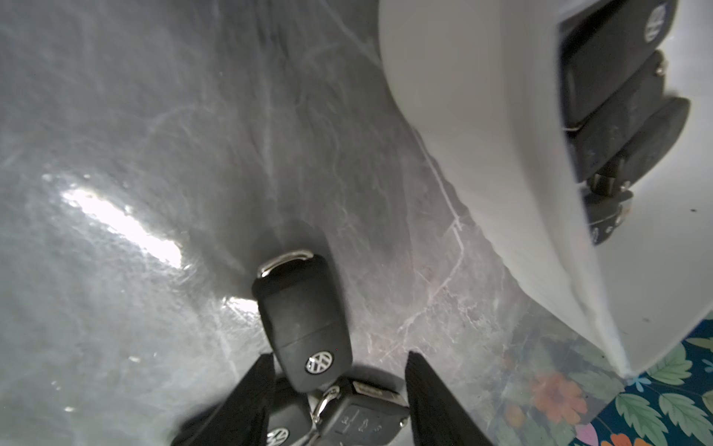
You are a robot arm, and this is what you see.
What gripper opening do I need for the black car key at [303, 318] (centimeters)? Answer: approximately 3.1 cm
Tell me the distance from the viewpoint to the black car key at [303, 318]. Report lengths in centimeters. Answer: approximately 9.8 cm
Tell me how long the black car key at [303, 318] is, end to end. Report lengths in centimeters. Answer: approximately 5.9 cm
